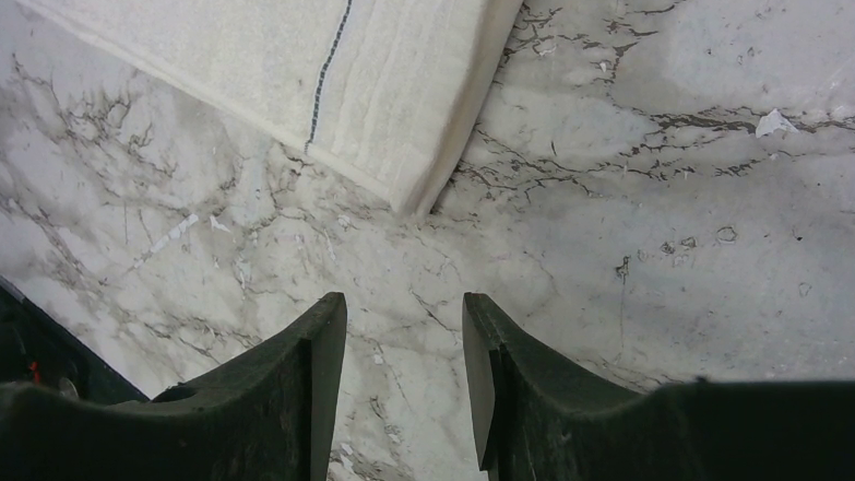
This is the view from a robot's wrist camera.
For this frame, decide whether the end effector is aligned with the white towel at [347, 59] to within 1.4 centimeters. No.
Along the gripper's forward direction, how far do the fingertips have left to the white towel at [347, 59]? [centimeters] 12.3 centimeters.
